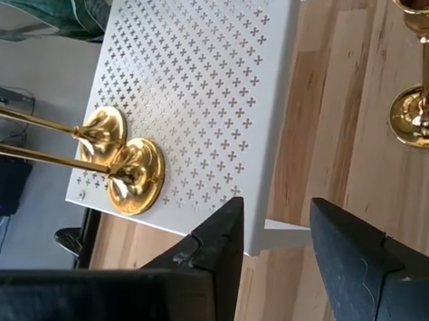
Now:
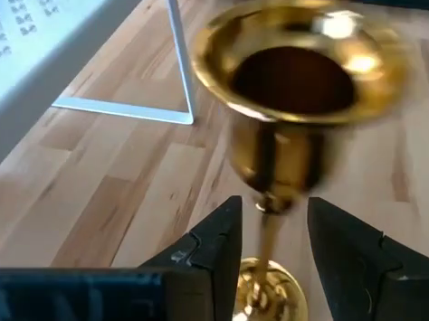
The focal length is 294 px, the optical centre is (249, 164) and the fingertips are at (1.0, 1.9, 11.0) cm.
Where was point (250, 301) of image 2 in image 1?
[421, 107]
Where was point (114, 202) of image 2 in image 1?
[310, 68]
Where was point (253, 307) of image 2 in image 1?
[424, 110]
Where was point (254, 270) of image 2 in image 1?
[422, 90]
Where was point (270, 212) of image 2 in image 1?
[428, 42]
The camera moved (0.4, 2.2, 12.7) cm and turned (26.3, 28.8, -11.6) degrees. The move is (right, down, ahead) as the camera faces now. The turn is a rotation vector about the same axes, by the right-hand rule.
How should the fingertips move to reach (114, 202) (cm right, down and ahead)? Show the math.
Match in image 1: (310, 68)
Lens distortion: small
With the camera's turn undone = (310, 68) rotated by (-26.3, -28.8, 11.6) degrees = (161, 206)
Disparity in x = 161 - 114 = 47 px
Pixels from centre = 161 - 249 = -88 px
Depth = (focal length × move right - pixels from centre × move ahead) / disparity = (294 × 0.4 - (-88) × 12.7) / 47 = (117.6 - (-1117.6)) / 47 = 1235.2 / 47 = 26.3 cm
Right of the camera = (x - centre x) × depth / focal length = (114 - 249) × 26.3 / 294 = -12.1 cm
Down from the camera = (y - centre y) × depth / focal length = (202 - 164) × 26.3 / 294 = 3.4 cm
Offset = (right, down, depth) - fingertips = (-12.1, 3.4, 26.3) - (1.0, 1.9, 11.0) = (-13.1, 1.5, 15.3) cm
Is that point where the fingertips would close? no
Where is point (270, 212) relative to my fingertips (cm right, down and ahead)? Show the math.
Match in image 1: (428, 42)
Lens distortion: small
With the camera's turn undone = (428, 42) rotated by (-26.3, -28.8, 11.6) degrees = (261, 209)
Disparity in x = 261 - 270 = -9 px, too small to triangulate
Depth ≈ 11.0 cm
Right of the camera = (x - centre x) × depth / focal length = (270 - 249) × 11.0 / 294 = 0.8 cm
Down from the camera = (y - centre y) × depth / focal length = (212 - 164) × 11.0 / 294 = 1.8 cm
Offset = (right, down, depth) - fingertips = (0.8, 1.8, 11.0) - (1.0, 1.9, 11.0) = (-0.2, -0.1, 0.0) cm
Is that point where the fingertips would close? yes
